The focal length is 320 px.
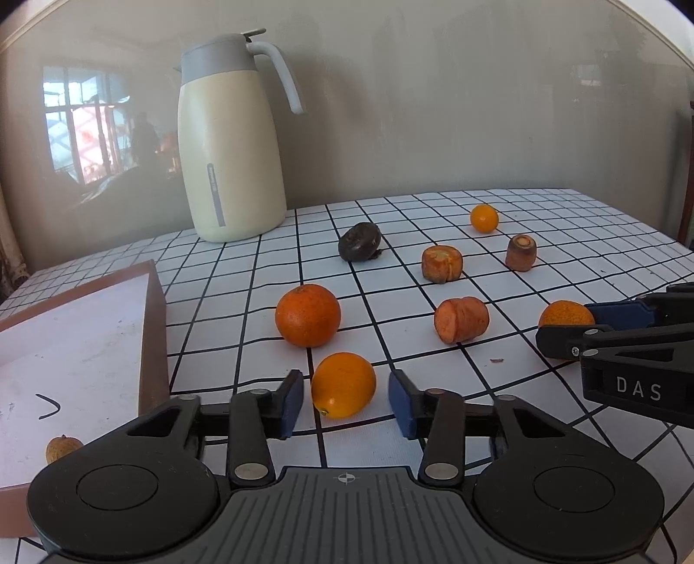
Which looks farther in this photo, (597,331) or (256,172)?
(256,172)

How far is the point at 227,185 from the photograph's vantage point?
13.66 inches

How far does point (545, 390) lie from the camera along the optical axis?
0.15 m

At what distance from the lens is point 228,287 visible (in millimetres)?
290

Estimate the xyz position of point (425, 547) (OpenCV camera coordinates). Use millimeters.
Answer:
(13, 40, 40)

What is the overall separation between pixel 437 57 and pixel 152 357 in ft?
1.88

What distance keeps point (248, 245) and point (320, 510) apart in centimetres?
35.8

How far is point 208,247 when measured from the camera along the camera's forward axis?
1.262 ft

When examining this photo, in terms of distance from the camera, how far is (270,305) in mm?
256

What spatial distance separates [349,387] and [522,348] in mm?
118

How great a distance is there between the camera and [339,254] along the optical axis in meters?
0.33

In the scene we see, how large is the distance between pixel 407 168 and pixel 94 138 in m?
0.56

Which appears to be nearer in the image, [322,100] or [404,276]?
[404,276]

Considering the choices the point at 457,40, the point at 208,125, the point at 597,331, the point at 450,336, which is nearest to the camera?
the point at 597,331

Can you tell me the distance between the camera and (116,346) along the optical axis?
0.707 ft

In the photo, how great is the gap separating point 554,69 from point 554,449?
728 millimetres

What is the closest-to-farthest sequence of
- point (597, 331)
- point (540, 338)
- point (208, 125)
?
point (597, 331), point (540, 338), point (208, 125)

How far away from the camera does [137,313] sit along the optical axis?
251mm

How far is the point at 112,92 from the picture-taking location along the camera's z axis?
35.2cm

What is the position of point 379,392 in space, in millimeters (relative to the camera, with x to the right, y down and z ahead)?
(18, 50, 170)

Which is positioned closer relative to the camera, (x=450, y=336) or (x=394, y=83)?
(x=450, y=336)

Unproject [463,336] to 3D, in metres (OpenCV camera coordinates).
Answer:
(0.070, 0.022, 0.187)

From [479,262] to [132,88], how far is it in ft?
1.88
